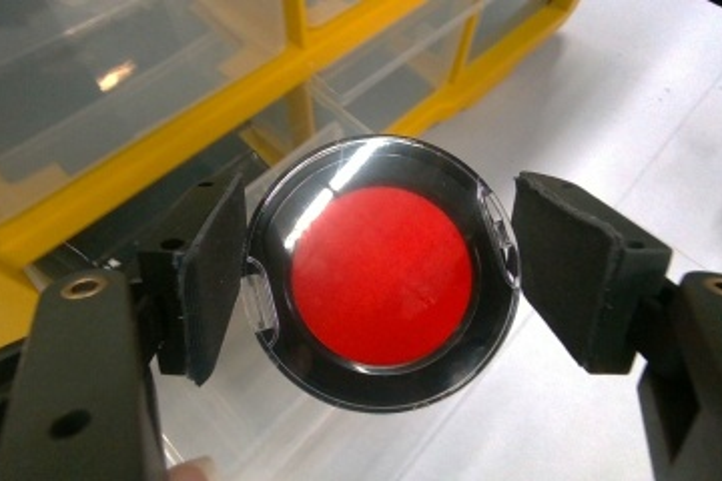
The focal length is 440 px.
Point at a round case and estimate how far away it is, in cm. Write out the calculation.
Position in the image: (382, 273)
Opposite edges: (382, 137), (382, 411)
Apparent size = 411 - 137 = 274 px
True size ~ 5.5 cm
Distance from the camera = focal length * true size / apparent size = 440 * 5.5 / 274 = 8.8 cm
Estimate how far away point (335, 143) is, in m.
0.092
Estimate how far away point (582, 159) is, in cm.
29.4
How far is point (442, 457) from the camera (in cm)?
20.9
